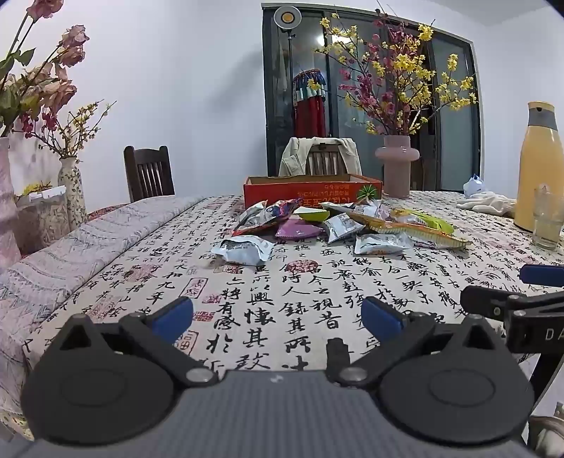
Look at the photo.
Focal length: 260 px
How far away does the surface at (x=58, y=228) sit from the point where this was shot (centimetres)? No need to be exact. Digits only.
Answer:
41
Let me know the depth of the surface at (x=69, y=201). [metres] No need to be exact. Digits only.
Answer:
0.48
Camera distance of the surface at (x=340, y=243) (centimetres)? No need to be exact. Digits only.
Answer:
39
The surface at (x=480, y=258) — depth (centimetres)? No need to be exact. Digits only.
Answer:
29
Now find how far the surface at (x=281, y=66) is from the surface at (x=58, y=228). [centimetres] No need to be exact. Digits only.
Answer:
213
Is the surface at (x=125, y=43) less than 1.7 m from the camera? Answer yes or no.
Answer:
Yes.
